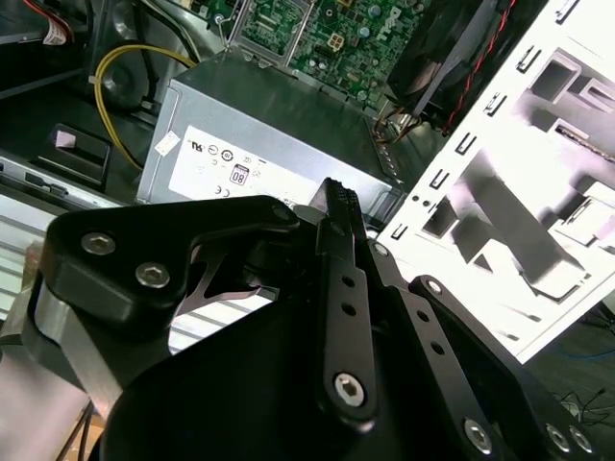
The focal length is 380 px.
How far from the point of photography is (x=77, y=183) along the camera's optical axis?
0.718 feet

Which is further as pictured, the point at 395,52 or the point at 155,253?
the point at 395,52

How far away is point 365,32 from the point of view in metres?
0.29

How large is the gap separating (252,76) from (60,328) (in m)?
0.23

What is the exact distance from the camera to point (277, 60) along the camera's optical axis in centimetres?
31.0

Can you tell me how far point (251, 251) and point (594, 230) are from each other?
1.372ft

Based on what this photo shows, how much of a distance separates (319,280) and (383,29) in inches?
10.85

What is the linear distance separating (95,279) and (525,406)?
89 millimetres

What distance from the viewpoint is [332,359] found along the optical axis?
6.7 cm

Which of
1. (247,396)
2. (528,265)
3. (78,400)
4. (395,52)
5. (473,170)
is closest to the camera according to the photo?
(247,396)

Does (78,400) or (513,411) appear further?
(78,400)

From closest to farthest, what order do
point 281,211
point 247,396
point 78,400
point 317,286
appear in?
1. point 247,396
2. point 317,286
3. point 281,211
4. point 78,400

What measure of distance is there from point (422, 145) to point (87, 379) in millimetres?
243

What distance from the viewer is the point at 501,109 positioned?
0.584 feet

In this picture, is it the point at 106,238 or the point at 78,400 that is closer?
the point at 106,238

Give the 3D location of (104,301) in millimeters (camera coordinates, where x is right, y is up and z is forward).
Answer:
(-37, -13, 69)

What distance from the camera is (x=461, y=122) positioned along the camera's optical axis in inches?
7.19

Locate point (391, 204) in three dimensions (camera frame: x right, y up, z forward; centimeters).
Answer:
(5.0, 1.4, 22.2)

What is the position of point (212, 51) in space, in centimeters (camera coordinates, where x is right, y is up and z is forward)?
(-8.0, 15.1, 32.2)

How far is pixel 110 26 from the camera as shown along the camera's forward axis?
0.31 m

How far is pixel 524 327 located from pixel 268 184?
0.44 metres

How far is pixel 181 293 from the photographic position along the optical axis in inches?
2.88

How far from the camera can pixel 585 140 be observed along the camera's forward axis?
1.076 ft
